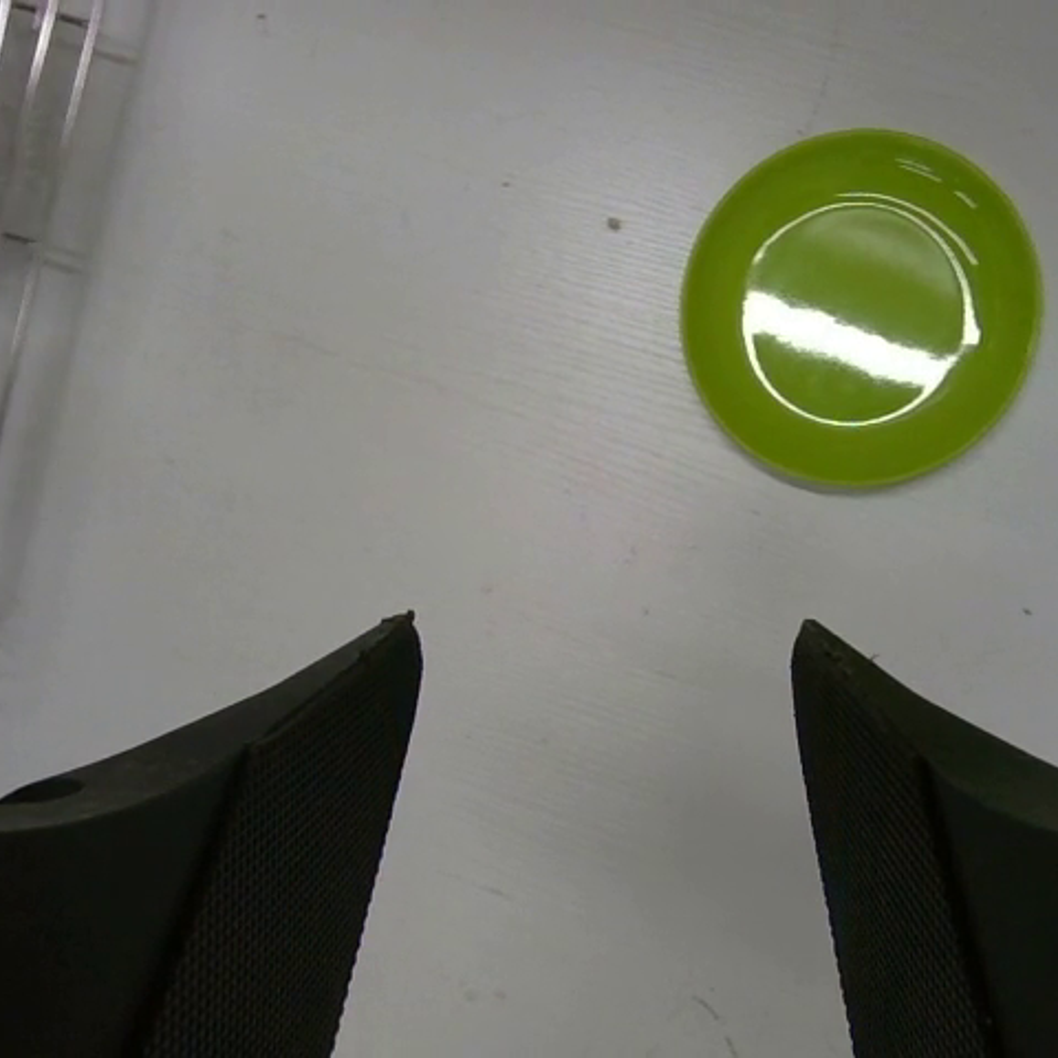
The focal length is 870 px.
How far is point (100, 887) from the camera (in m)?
0.06
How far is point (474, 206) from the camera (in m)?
0.41
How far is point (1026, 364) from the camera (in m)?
0.36
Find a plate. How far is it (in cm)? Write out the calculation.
Location: (862, 314)
Endpoints: (682, 308), (1041, 308)
Span in the image = 1041 - 682 = 359 px
Actual span ~ 15.3 cm
Distance from the camera = focal length * actual span / span in the image = 870 * 15.3 / 359 = 37.1 cm
